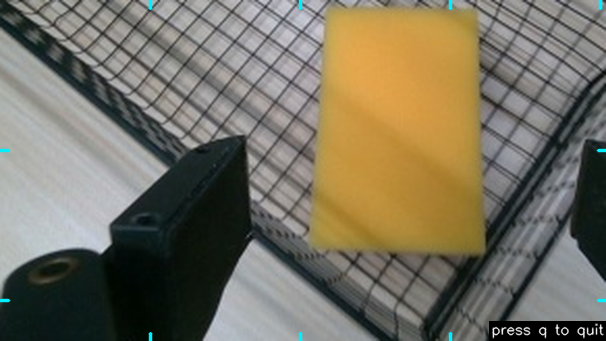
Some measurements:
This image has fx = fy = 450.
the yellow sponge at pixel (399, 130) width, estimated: 7 cm
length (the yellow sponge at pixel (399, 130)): 10 cm
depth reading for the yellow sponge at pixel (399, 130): 19 cm
